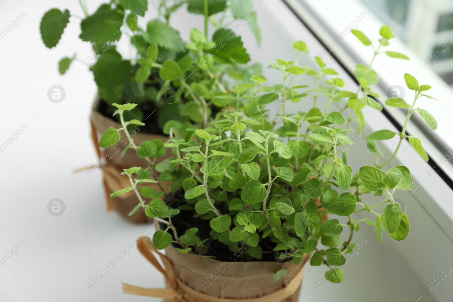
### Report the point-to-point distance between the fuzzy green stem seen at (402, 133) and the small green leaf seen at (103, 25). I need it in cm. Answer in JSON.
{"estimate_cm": 23.0}

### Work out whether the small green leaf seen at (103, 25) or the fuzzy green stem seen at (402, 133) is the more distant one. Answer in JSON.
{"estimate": "small green leaf"}

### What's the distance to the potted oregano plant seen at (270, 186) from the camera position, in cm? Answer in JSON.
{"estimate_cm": 29.8}

